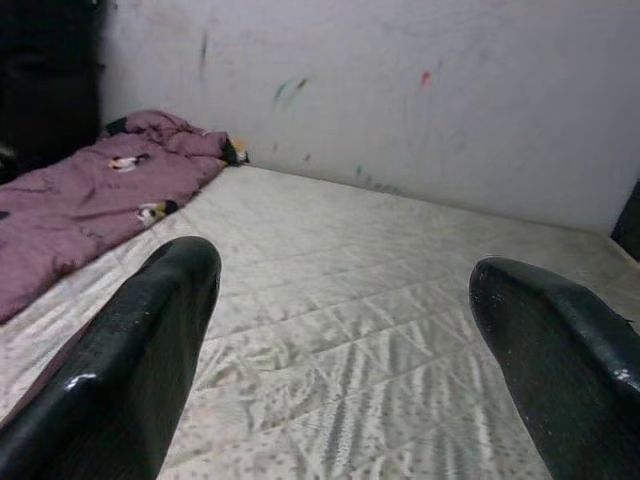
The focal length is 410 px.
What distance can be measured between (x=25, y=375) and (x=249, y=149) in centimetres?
105.4

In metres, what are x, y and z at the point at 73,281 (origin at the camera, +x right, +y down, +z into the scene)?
(-0.455, 0.078, 0.743)

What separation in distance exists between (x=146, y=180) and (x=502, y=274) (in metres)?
1.171

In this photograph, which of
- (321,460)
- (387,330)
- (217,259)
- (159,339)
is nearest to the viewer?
(159,339)

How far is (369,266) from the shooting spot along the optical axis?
94.3 cm

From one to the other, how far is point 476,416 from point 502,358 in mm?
586

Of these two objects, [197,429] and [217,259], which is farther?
[197,429]

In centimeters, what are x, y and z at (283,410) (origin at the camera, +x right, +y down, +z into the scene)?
(-5.3, 23.5, 55.6)

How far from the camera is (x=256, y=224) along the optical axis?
41.43 inches

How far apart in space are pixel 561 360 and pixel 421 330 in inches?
28.30

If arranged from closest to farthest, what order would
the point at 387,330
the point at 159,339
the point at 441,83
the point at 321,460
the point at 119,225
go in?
1. the point at 159,339
2. the point at 321,460
3. the point at 387,330
4. the point at 119,225
5. the point at 441,83

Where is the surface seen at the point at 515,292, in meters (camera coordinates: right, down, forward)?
(0.040, 0.011, 0.084)

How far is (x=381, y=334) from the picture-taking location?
73.1 cm

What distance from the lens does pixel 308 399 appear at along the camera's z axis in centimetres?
57.9

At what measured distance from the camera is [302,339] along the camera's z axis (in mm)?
689

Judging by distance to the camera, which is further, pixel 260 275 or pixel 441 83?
pixel 441 83

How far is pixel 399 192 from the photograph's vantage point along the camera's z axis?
142.5 cm

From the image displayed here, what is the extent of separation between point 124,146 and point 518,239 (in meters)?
1.257

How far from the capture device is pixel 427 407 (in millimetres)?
596

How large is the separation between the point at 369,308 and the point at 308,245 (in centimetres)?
26.3

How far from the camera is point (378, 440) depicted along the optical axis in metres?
0.535

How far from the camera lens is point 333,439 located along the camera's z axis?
20.74 inches
